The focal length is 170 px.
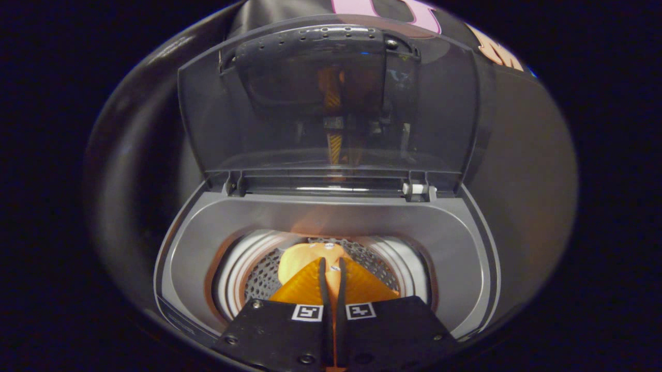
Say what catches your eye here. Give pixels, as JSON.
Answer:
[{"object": "washing machine", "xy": [207, 232]}]

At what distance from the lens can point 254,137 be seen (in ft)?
0.541

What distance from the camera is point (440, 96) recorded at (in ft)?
0.385

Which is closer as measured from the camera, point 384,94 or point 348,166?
point 384,94

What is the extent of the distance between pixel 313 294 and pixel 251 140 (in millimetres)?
181

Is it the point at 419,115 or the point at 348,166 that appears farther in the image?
the point at 348,166

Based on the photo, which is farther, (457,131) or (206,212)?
(206,212)

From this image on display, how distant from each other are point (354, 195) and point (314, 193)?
0.154ft

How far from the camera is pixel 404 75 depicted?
4.26 inches

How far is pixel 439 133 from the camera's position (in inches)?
5.83

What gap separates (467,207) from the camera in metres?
0.150

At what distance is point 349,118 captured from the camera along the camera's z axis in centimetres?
14.9

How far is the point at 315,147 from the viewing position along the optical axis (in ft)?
0.577

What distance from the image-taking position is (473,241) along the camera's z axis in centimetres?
11.2

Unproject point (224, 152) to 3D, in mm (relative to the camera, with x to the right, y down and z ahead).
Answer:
(-142, -59, 178)

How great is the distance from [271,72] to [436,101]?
0.529 feet

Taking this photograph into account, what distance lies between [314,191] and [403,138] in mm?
123

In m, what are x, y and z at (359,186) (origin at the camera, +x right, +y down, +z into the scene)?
(0.028, -0.008, 0.200)
